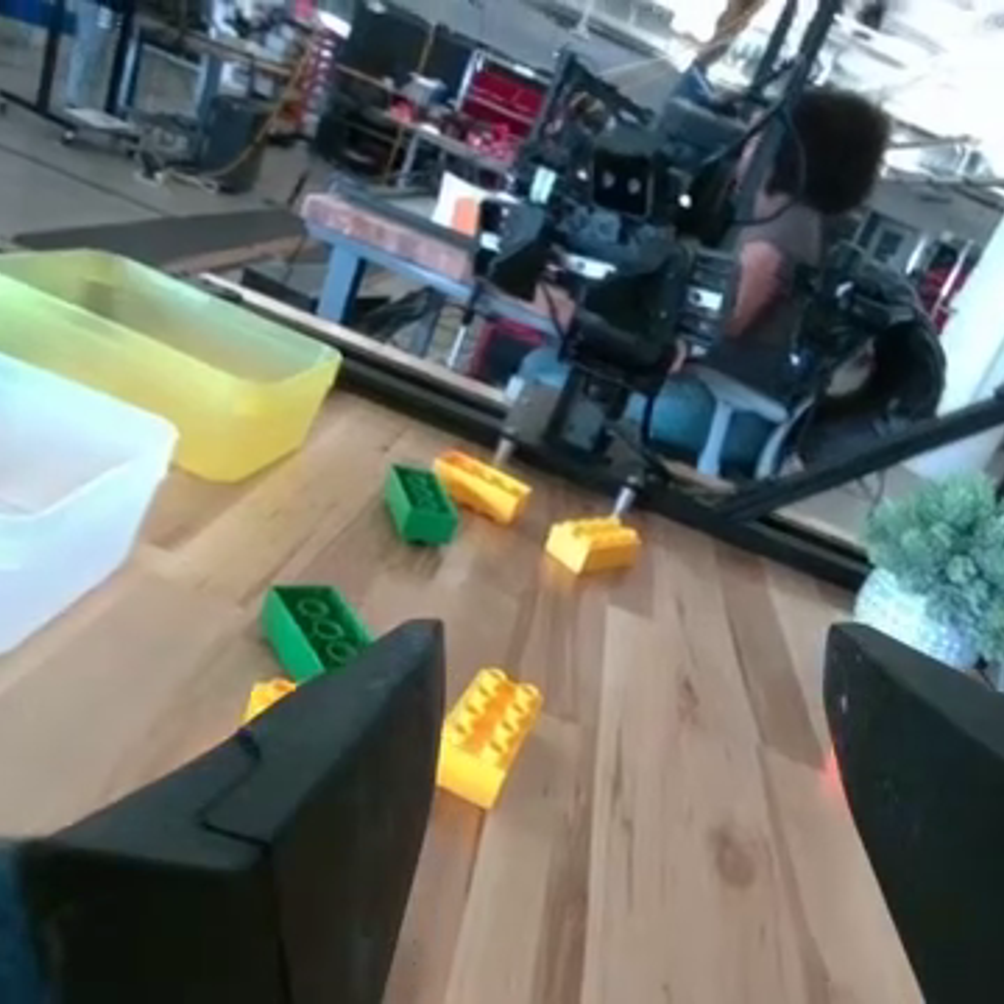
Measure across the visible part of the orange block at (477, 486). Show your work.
Actual span ≈ 6.8 cm
Endpoints: (436, 465), (523, 509)
Span in pixels = sqrt((523 - 436)^2 + (509 - 465)^2) = 97 px
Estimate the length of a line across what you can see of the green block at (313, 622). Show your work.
Actual span ≈ 3.8 cm
Endpoints: (274, 647), (345, 603)
Span in pixels = sqrt((345 - 274)^2 + (647 - 603)^2) = 84 px
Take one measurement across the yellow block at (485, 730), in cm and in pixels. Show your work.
Actual span ≈ 5.5 cm
Endpoints: (454, 793), (510, 681)
Span in pixels = sqrt((510 - 454)^2 + (793 - 681)^2) = 125 px
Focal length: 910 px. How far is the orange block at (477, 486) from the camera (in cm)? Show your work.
Depth = focal length * actual span / span in pixels = 910 * 6.8 / 97 = 63.8 cm
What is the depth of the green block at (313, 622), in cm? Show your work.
Depth = focal length * actual span / span in pixels = 910 * 3.8 / 84 = 41.2 cm
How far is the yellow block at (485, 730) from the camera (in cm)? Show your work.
Depth = focal length * actual span / span in pixels = 910 * 5.5 / 125 = 40.0 cm
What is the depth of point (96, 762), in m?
0.306
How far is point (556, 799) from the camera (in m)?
0.383
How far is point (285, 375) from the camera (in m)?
0.622
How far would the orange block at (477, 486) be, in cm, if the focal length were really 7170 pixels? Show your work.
Depth = focal length * actual span / span in pixels = 7170 * 6.8 / 97 = 502.6 cm
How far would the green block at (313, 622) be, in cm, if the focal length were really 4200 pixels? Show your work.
Depth = focal length * actual span / span in pixels = 4200 * 3.8 / 84 = 190.0 cm
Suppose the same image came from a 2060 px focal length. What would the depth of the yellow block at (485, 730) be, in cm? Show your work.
Depth = focal length * actual span / span in pixels = 2060 * 5.5 / 125 = 90.6 cm
